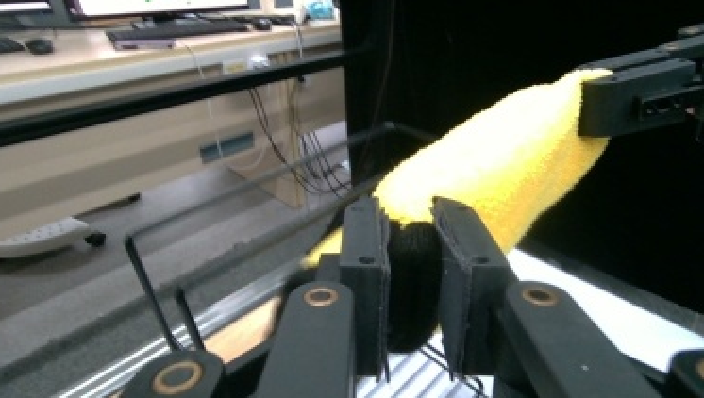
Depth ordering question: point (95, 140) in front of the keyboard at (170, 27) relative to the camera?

Yes.

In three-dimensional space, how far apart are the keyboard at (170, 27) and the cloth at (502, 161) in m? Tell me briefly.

Estimated: 1.58 m.

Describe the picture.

A black robot gripper is in the foreground near a fuzzy yellow cloth held by another gripper at the right, with a desk, computer equipment and hanging cables in the background.

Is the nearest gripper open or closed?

Partly open

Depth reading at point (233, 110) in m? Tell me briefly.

Somewhere near 1.46 m.

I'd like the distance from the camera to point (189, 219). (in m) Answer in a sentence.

The depth is 1.77 m.

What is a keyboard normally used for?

It is used for typing text and commands into a computer.

